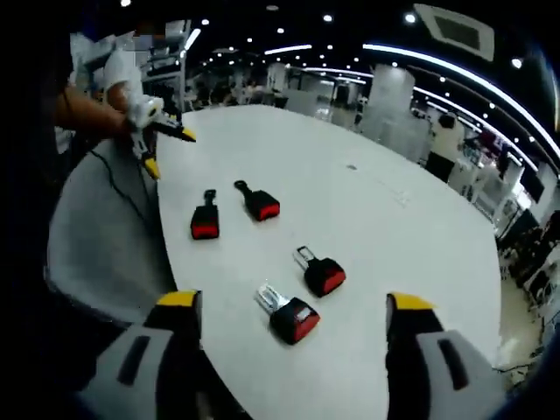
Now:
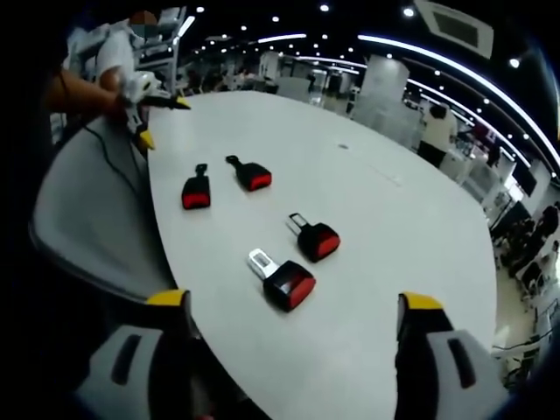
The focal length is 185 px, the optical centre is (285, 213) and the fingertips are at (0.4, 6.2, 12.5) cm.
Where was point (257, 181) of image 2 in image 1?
[266, 211]
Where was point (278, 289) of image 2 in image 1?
[285, 321]
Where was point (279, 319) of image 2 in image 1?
[284, 352]
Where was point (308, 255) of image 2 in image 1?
[314, 290]
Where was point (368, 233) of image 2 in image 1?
[374, 260]
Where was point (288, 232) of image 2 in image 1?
[295, 266]
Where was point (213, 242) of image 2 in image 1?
[220, 274]
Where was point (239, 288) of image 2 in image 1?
[247, 322]
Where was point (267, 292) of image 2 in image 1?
[273, 326]
